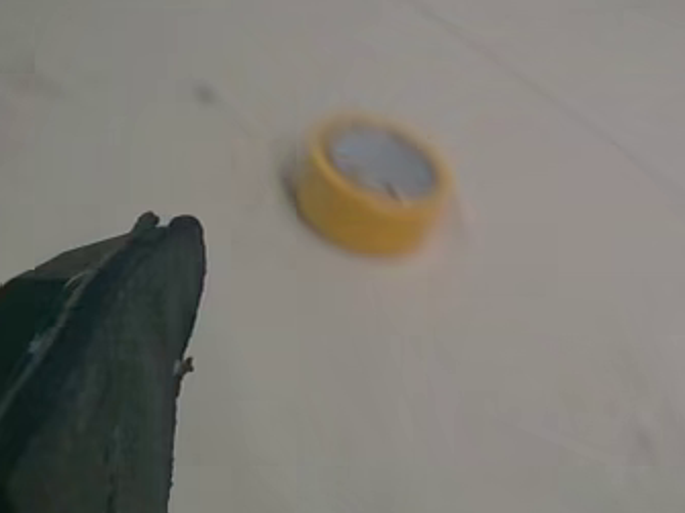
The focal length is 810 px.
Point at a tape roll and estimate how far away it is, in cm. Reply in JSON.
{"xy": [371, 182], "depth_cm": 24.0}
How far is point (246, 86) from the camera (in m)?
0.272
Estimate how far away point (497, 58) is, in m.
0.366
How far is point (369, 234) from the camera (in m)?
0.235
